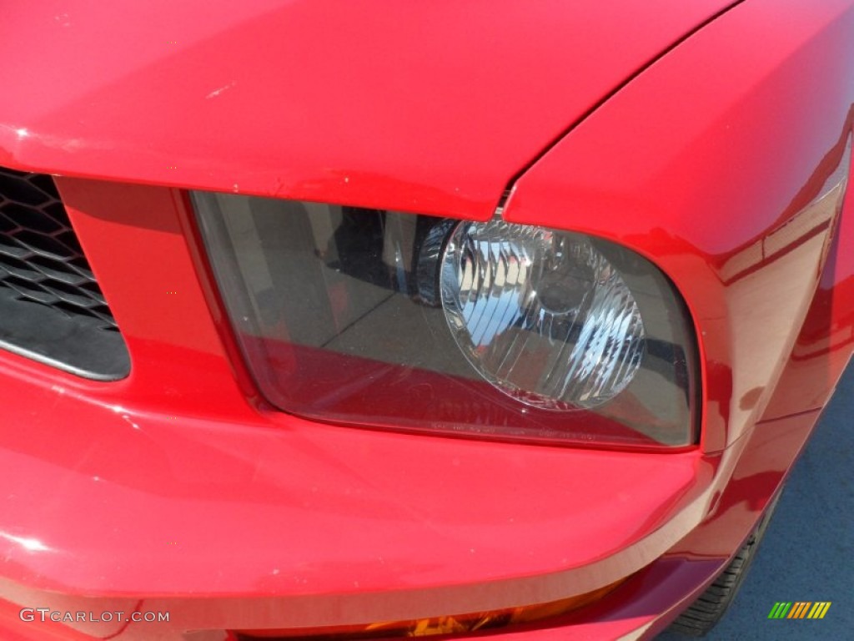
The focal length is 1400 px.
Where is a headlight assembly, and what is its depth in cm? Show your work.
Location: (452, 322)
Endpoints: (216, 275), (695, 374)
Size in the image = sqrt((695 - 216)^2 + (374 - 275)^2) = 489 px
Physical size ≈ 37.7 cm
Distance = focal length * physical size / size in the image = 1400 * 37.7 / 489 = 107.9 cm
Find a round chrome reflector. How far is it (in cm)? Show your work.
Location: (540, 313)
Endpoints: (448, 241), (627, 383)
Size in the image = sqrt((627 - 448)^2 + (383 - 241)^2) = 228 px
Physical size ≈ 17.6 cm
Distance = focal length * physical size / size in the image = 1400 * 17.6 / 228 = 108.1 cm
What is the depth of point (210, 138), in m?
0.984
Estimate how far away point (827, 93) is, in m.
1.177
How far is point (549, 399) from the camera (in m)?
1.095
